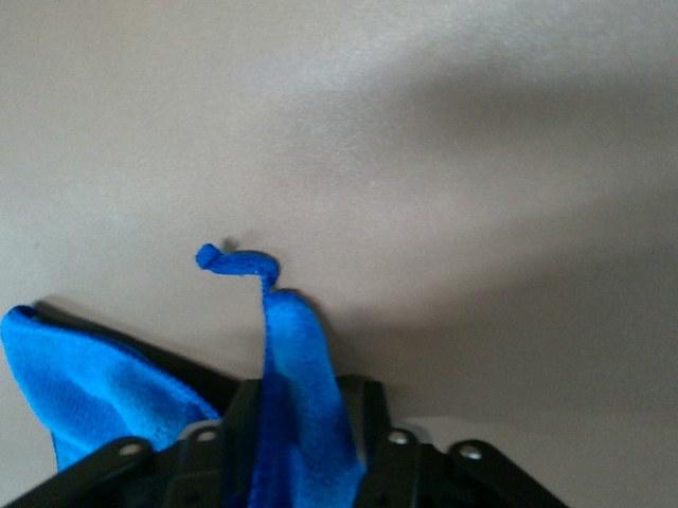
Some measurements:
Tell which is farther away: the surface at (x=87, y=95) or the surface at (x=46, y=235). Answer in a sentence.

Comparing the surface at (x=46, y=235) and the surface at (x=87, y=95), the more distant object is the surface at (x=46, y=235).

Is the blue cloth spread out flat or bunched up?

The blue cloth is bunched up.

How far is the blue cloth at (x=297, y=407) from where the picture was taken? Answer in a sentence.

From the lens, the blue cloth at (x=297, y=407) is about 14.0cm away.

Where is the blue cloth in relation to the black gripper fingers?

Part of the blue cloth is between the black gripper fingers, and another part is beside the left finger.

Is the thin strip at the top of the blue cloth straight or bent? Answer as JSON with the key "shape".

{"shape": "bent"}

The surface at (x=446, y=275) is how far from the blue cloth at (x=297, y=407)? Answer in a sentence.

distance from the blue cloth at (x=297, y=407) to the surface at (x=446, y=275) is roughly 6.8cm

